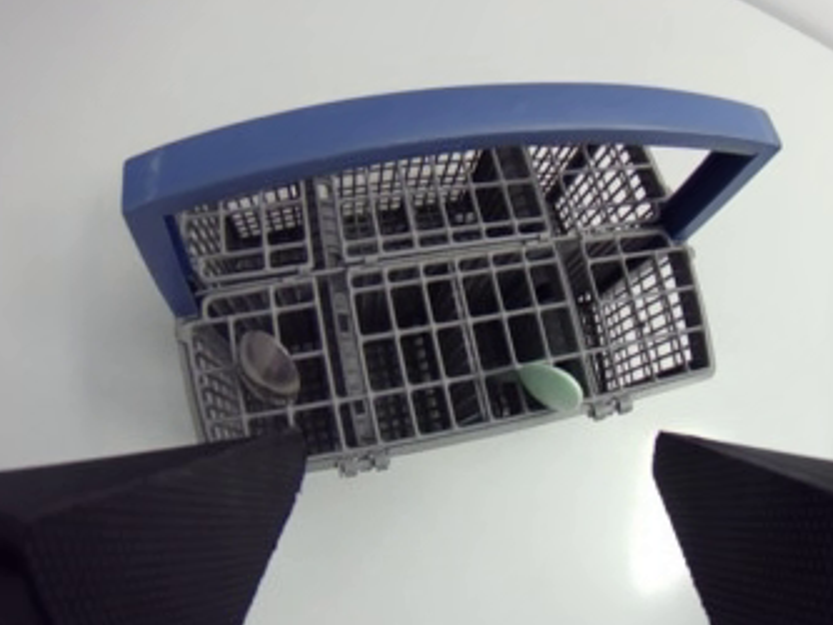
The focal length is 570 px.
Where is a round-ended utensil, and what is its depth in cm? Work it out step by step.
Position in the image: (271, 358)
Opposite edges: (238, 338), (297, 397)
Apparent size = sqrt((297 - 238)**2 + (397 - 338)**2) = 83 px
Physical size ~ 2.9 cm
Depth = focal length * physical size / apparent size = 570 * 2.9 / 83 = 19.9 cm
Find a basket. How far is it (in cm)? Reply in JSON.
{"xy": [451, 271], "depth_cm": 22.8}
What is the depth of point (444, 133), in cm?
13.1
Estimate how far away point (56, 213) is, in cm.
30.7
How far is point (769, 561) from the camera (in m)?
0.065
